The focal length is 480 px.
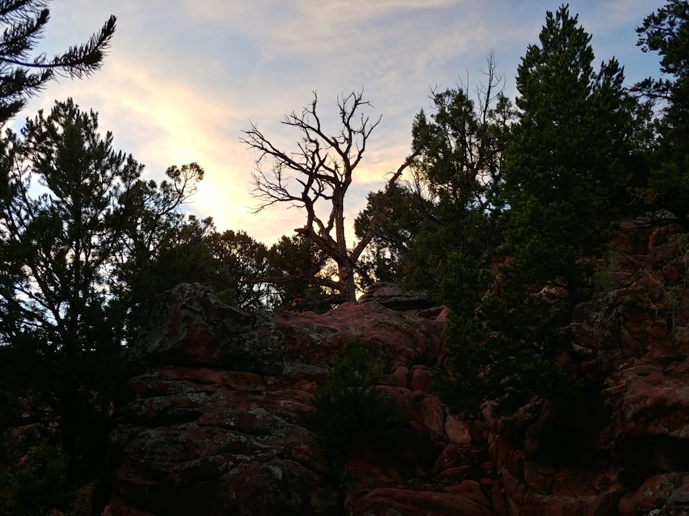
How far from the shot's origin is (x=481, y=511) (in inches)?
390

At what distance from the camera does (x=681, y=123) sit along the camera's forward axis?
16.1m

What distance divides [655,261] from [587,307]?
219 centimetres

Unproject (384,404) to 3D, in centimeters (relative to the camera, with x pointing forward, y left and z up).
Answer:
(1136, -96, -350)

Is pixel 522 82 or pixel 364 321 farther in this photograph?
pixel 364 321

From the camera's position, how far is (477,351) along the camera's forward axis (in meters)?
10.2

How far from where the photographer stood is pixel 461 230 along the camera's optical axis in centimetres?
2366

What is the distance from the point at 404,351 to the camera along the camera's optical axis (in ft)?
56.2

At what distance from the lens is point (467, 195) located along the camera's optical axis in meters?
23.8

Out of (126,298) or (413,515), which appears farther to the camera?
(126,298)

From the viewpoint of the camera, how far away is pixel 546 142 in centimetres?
1236

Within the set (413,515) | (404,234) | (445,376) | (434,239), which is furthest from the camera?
(404,234)

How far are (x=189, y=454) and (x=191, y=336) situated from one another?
13.5ft

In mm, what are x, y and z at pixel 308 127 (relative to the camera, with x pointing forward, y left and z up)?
(27859, 2109, 7612)

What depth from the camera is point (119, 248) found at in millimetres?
14102

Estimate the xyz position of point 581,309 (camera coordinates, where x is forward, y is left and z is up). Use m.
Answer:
(11.38, -5.65, -1.22)

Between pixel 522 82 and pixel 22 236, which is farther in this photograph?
pixel 522 82

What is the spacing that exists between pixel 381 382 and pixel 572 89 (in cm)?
1014

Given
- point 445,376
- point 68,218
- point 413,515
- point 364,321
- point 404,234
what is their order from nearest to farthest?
point 413,515 < point 445,376 < point 68,218 < point 364,321 < point 404,234

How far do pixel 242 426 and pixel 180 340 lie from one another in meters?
3.76

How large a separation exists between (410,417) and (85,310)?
28.1 feet

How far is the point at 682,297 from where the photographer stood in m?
9.64

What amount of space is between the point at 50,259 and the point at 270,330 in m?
6.39
